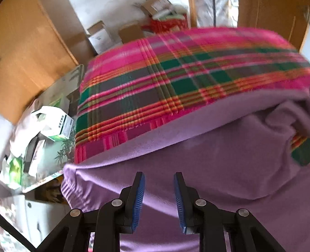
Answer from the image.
Operator: Please estimate how far the low shelf seen at <47, 147> lies from the lilac garment seen at <218, 165>.
Robot: ~561 mm
Operator: Which is at less depth: the red bag seen at <168, 24> or the low shelf seen at <47, 147>?
Robot: the low shelf
Operator: i need the depth for the lilac garment seen at <218, 165>
Robot: ~152 mm
Operator: Depth reading at the spot at <245, 46>?
Robot: ~283 mm
